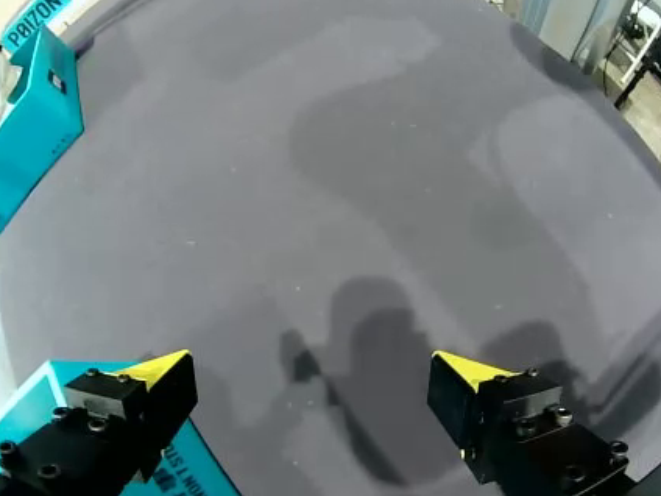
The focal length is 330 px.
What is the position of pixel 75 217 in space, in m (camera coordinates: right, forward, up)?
(-0.365, 0.369, 0.039)

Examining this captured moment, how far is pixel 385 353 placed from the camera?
27.3 cm

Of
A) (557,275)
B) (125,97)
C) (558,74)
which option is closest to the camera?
(557,275)

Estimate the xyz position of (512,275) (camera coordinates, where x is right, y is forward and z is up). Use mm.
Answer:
(168, 272, -27)

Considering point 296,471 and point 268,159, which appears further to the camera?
point 268,159

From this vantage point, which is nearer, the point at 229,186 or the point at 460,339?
the point at 460,339

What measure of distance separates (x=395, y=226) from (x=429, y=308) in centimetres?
8.0

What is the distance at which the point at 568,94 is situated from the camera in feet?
1.006

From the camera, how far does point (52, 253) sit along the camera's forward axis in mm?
362

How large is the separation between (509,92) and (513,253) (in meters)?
0.196

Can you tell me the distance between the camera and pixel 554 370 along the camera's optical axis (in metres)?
0.242

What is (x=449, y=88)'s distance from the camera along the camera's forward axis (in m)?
0.330

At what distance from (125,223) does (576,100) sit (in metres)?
0.591

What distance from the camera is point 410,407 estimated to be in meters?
0.257

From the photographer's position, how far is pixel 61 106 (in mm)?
363

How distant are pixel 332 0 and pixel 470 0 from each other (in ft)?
0.708

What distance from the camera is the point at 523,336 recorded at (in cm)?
25.6

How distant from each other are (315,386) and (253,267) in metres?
0.125

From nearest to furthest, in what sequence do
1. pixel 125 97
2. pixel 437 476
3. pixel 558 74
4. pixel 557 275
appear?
pixel 437 476 < pixel 557 275 < pixel 558 74 < pixel 125 97

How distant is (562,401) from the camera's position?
0.231 metres

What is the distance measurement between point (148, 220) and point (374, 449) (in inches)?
13.40

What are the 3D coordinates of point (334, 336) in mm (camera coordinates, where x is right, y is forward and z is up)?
(4, 283, -77)

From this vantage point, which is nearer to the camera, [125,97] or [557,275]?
[557,275]
